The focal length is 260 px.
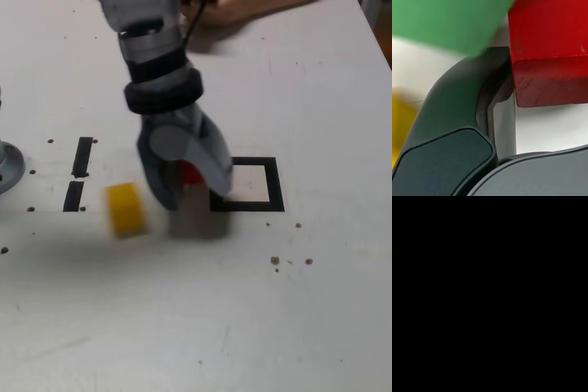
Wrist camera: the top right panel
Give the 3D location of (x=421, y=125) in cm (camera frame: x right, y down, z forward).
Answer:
(-2.1, 0.8, 8.1)

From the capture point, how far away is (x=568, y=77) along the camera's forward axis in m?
0.087

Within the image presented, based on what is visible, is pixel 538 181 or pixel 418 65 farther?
pixel 418 65

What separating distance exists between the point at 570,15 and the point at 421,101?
11.3 cm

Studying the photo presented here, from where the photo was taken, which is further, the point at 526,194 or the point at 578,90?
the point at 578,90

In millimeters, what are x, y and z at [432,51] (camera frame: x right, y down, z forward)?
(-30, -25, 141)

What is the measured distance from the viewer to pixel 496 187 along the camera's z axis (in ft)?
0.196

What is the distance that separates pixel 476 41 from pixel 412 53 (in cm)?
6.0

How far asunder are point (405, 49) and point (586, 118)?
0.161m

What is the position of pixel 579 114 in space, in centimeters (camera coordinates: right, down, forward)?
(7.5, 1.4, 21.8)

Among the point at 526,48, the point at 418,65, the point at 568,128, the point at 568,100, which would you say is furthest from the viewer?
the point at 568,128

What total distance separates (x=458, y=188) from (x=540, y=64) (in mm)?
43

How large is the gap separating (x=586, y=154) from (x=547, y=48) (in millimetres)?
33

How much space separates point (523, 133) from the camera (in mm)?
220

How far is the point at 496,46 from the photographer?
0.146 m

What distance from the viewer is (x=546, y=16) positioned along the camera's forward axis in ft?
0.276

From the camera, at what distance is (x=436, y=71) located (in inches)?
5.99

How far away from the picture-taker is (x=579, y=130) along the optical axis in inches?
9.41

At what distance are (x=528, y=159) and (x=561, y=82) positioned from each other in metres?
0.036

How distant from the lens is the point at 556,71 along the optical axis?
84 mm

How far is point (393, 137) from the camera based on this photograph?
0.146m

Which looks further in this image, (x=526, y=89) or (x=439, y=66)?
(x=439, y=66)

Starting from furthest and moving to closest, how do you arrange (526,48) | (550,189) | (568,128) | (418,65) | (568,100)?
(568,128)
(418,65)
(568,100)
(526,48)
(550,189)
